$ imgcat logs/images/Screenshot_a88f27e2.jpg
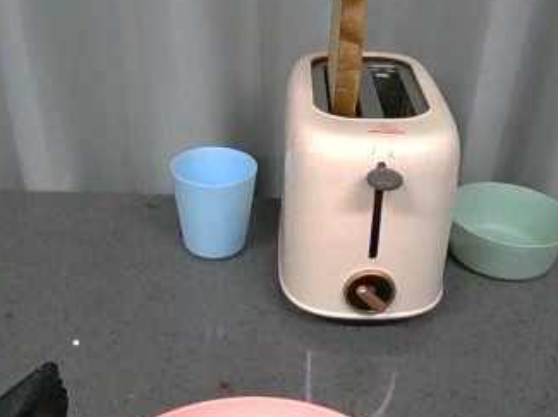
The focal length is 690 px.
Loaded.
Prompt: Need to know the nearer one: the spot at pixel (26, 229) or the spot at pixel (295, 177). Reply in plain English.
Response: The spot at pixel (295, 177) is nearer.

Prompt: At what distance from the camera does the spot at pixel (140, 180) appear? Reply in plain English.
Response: I'd estimate 76.3 cm.

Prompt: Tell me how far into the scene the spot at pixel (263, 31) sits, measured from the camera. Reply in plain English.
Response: Depth: 69.4 cm.

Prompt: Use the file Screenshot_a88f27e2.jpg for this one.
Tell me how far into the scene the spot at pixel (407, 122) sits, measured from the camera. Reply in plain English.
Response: Maybe 50.7 cm.

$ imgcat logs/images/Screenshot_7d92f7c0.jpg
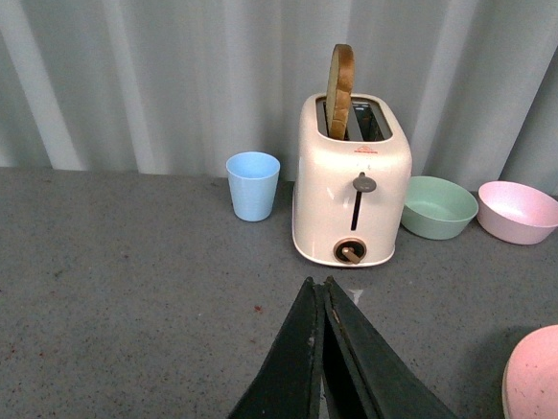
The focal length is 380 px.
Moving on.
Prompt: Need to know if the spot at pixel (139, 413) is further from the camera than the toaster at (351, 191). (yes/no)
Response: No

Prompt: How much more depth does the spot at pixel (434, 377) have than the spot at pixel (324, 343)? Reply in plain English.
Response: I'd say 30.1 cm.

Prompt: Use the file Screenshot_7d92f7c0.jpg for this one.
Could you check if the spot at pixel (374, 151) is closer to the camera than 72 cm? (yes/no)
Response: Yes

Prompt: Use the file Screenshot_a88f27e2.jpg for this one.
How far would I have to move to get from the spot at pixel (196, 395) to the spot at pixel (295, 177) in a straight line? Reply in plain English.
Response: My estimate is 17.6 cm.

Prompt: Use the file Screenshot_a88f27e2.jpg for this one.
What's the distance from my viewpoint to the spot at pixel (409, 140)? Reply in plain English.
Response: Roughly 48.8 cm.

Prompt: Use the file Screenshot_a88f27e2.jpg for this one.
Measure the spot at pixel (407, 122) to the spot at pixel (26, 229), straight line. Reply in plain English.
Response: That's roughly 39.7 cm.

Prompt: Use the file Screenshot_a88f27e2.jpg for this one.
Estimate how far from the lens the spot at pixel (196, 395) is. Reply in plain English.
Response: It's 49.0 cm away.

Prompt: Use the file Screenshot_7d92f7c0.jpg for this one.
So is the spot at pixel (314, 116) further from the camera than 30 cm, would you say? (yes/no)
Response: Yes

